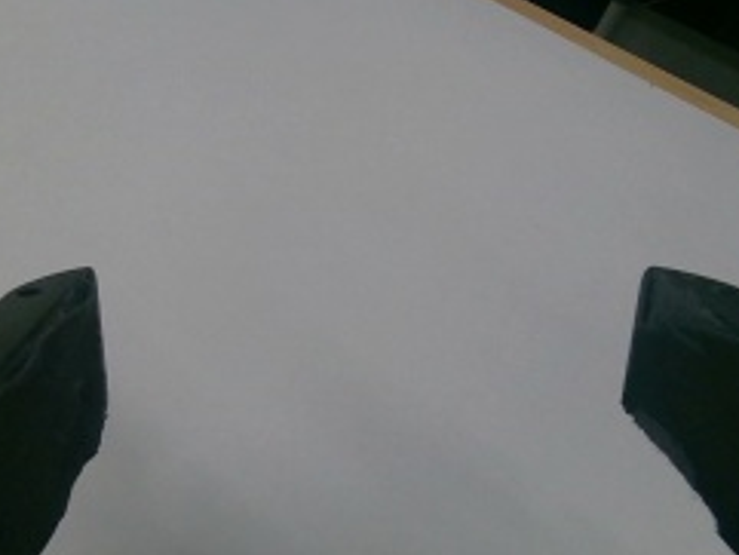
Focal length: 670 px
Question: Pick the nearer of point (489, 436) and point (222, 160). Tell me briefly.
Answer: Checking point (489, 436) against point (222, 160), the one with less depth is point (489, 436).

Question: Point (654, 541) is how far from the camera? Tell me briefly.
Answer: The camera sees point (654, 541) at a depth of 174 millimetres.

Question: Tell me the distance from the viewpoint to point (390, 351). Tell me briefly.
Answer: From the lens, point (390, 351) is about 190 millimetres away.

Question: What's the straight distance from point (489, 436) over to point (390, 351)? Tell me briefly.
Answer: As the crow flies, point (489, 436) to point (390, 351) is 34 millimetres.

